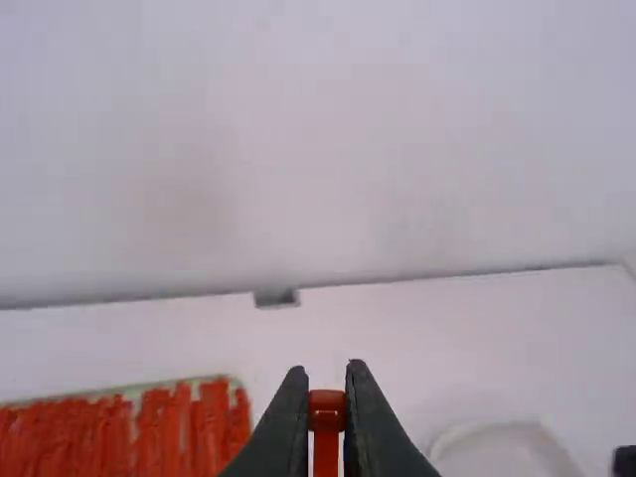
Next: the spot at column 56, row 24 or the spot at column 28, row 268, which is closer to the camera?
The spot at column 56, row 24 is nearer.

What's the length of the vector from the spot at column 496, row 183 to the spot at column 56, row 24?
About 54.7 cm, straight-line.

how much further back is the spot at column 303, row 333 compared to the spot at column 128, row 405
About 13.1 cm.

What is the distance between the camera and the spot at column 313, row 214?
About 51.0 cm from the camera.

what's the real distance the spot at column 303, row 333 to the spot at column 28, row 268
Around 33.3 cm, point to point.

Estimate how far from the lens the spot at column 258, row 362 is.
Roughly 47.7 cm from the viewpoint.

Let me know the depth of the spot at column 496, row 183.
Roughly 57.9 cm.

